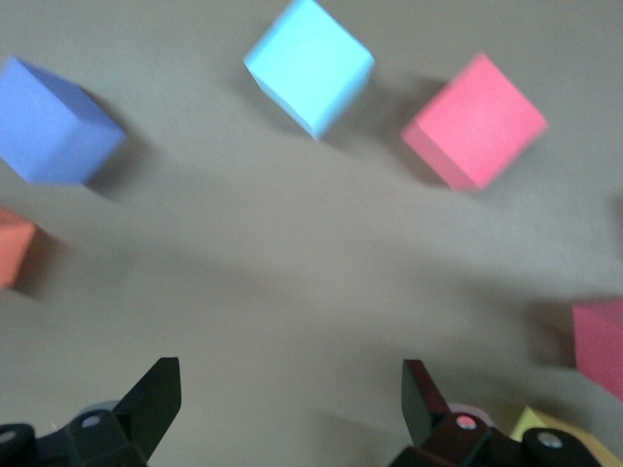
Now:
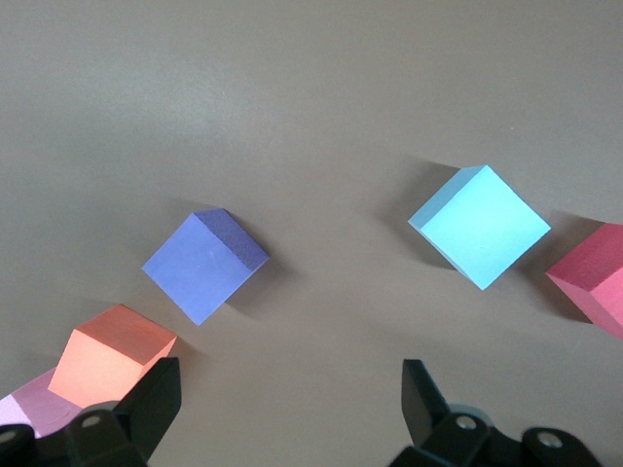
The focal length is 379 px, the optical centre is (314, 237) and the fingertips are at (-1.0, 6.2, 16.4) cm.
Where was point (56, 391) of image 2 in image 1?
out of view
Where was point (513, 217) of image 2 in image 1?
[335, 49]
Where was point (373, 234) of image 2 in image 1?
[225, 102]
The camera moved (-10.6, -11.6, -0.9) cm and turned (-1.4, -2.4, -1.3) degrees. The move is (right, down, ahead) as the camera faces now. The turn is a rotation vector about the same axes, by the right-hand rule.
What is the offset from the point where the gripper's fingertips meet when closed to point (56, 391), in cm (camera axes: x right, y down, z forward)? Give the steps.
Same point in image 1: out of view, so can't triangulate
Depth by eye ≈ 29.6 cm
Right of the camera ≈ -20.4 cm
Down from the camera ≈ 12.2 cm
From the fingertips = (right, down, depth) − fingertips = (-20.4, 12.2, 29.6) − (-1.0, 6.2, 16.4) = (-19.4, 6.0, 13.2) cm
Between the fingers? no
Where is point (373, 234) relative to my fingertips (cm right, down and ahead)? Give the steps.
Same point in image 1: (225, 102)
Lens distortion: small
Corrected for the turn = (225, 102) rotated by (1.4, 2.4, 1.3) degrees = (244, 91)
Disparity in y = 91 − 234 = -143 px
Pixels from centre = 91 − 237 = -146 px
Depth = (focal length × move down − pixels from centre × move ahead) ÷ disparity = (379 × (-11.6) − (-146) × (-0.9)) ÷ (-143) = (-4396.4 − 131.4) ÷ (-143) = -4527.8 ÷ (-143) = 31.7 cm
Right of the camera = (x − centre x) × depth ÷ focal length = (373 − 314) × 31.7 ÷ 379 = 4.9 cm
Down from the camera = (y − centre y) × depth ÷ focal length = (234 − 237) × 31.7 ÷ 379 = -0.3 cm
From the fingertips = (right, down, depth) − fingertips = (4.9, -0.3, 31.7) − (-1.0, 6.2, 16.4) = (5.9, -6.5, 15.3) cm
Between the fingers? no
